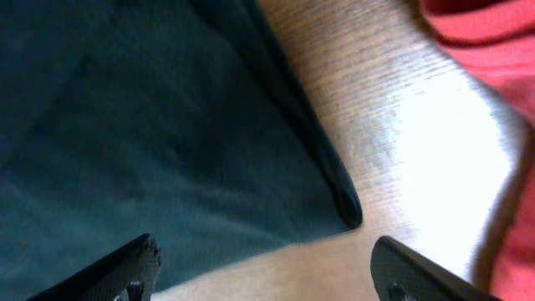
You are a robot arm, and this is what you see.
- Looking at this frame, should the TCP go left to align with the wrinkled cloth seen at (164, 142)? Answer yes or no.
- Yes
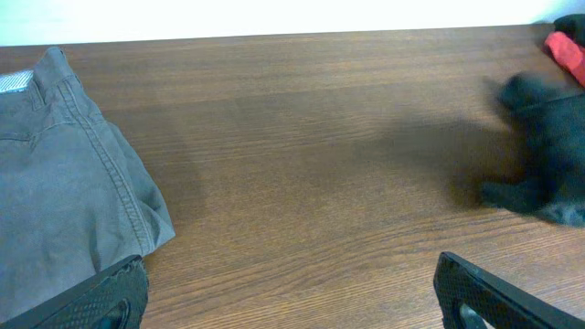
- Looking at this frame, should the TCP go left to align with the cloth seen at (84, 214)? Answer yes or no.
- Yes
